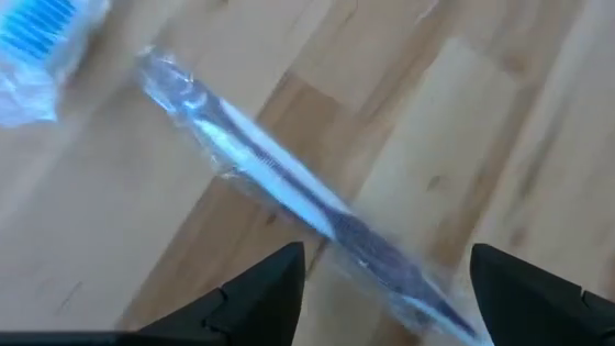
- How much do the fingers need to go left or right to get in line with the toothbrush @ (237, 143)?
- Left: 48 millimeters.
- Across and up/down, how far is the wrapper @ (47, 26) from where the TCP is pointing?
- Left: 99 millimeters; up: 68 millimeters.
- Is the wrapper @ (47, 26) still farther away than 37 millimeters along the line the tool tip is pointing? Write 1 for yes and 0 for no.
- 0
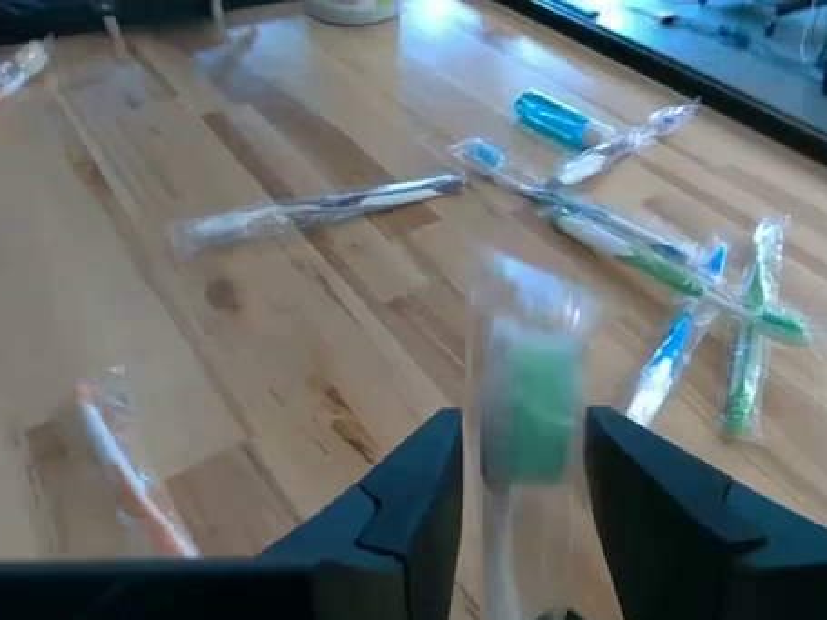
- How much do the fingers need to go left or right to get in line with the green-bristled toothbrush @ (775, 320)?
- Right: 154 millimeters.
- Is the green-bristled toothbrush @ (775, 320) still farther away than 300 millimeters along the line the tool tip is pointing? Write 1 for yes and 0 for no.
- 0
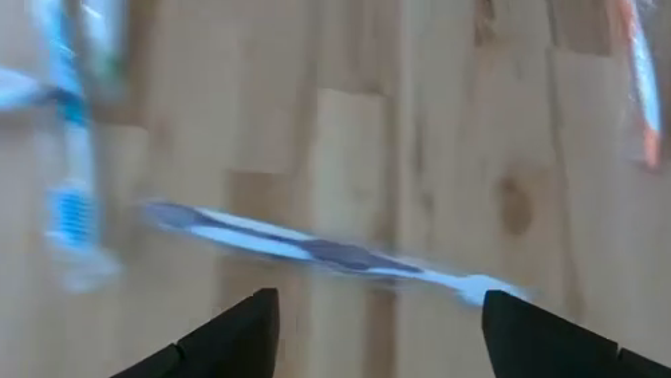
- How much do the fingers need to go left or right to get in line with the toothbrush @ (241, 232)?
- Left: 58 millimeters.
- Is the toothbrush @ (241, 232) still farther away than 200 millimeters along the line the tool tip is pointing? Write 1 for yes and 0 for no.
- 0
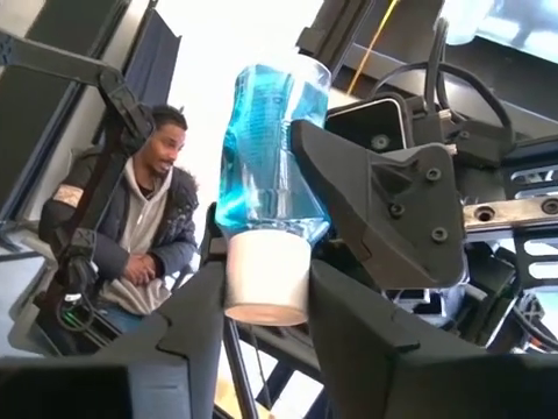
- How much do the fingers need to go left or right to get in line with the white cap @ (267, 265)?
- Left: 2 millimeters.
